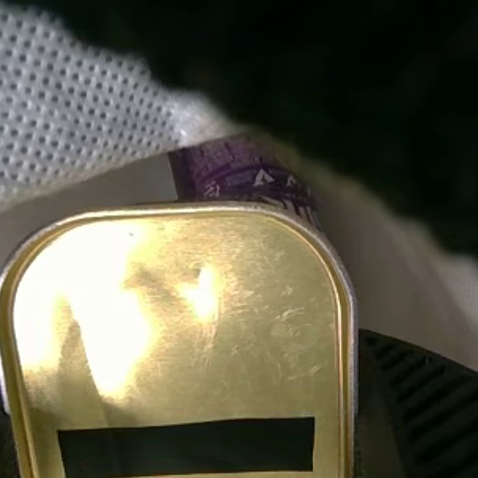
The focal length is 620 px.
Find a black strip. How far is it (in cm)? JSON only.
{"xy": [225, 447], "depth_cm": 9.7}
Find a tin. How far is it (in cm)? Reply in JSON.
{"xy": [176, 338], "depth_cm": 9.4}
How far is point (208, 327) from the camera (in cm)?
9.3
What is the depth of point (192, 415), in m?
0.096
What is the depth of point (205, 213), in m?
0.091
